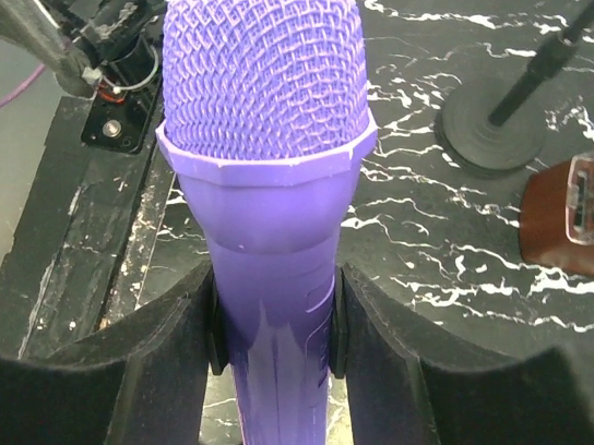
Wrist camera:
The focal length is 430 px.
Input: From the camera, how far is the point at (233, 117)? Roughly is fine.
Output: Approximately 9 cm.
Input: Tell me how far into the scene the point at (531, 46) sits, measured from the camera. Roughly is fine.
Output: Maybe 48 cm.
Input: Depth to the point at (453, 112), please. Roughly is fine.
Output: The point at (453, 112) sits about 45 cm away.
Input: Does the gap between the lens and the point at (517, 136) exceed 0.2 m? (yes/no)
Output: Yes.
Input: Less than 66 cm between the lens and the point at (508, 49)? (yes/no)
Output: Yes.
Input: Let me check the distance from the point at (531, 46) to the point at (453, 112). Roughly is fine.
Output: Roughly 13 cm in a straight line.
